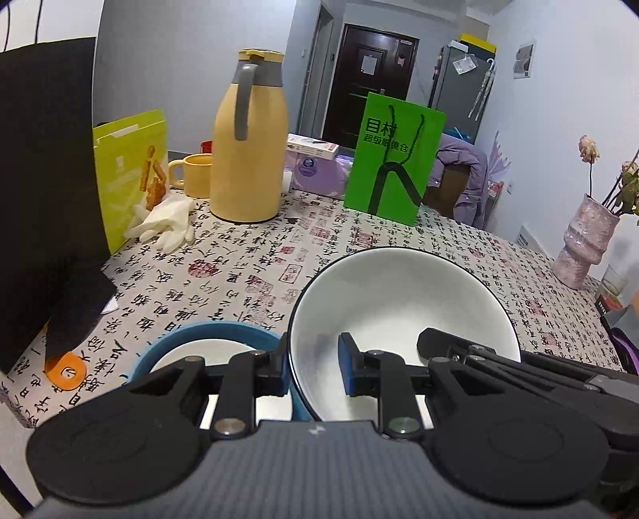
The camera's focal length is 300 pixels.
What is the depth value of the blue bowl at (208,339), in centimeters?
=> Estimated at 23.5 cm.
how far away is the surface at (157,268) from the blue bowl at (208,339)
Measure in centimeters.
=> ~21.3 cm
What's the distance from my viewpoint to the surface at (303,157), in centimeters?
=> Depth: 65.8 cm.
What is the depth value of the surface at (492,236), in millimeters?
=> Maybe 724 mm.
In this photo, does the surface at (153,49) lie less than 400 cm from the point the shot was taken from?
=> Yes.
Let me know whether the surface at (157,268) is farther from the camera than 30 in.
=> No.
